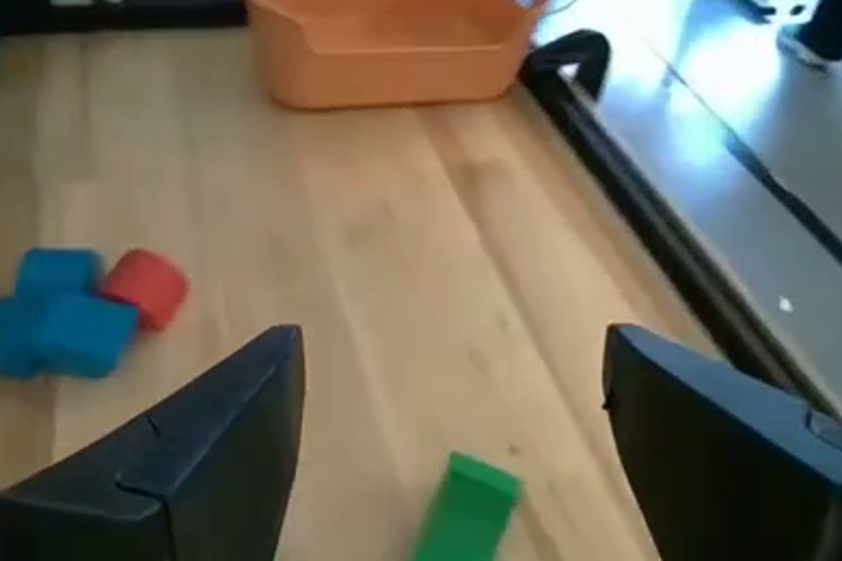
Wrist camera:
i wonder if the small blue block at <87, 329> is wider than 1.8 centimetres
yes
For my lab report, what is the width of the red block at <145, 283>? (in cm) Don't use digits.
four centimetres
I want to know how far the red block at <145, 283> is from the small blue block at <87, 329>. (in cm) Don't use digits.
three centimetres
